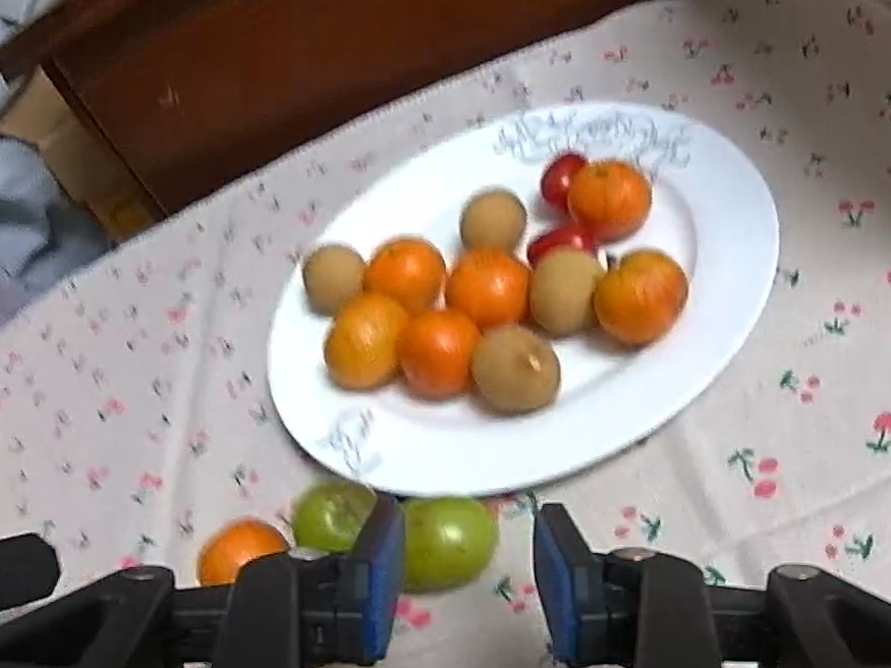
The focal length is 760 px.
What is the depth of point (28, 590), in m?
0.170
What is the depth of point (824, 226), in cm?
25.3
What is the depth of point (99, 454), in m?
0.335
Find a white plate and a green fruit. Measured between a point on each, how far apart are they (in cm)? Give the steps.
White plate: pixel (389, 440), depth ≈ 25.3 cm
Green fruit: pixel (451, 537), depth ≈ 20.5 cm
Offset in the image plane ≈ 3.0 cm
Depth offset = 25.3 − 20.5 = 4.8 cm
Distance = √(offset in the image plane² + depth offset²) = √(3.0² + 4.8²) = 5.7 cm
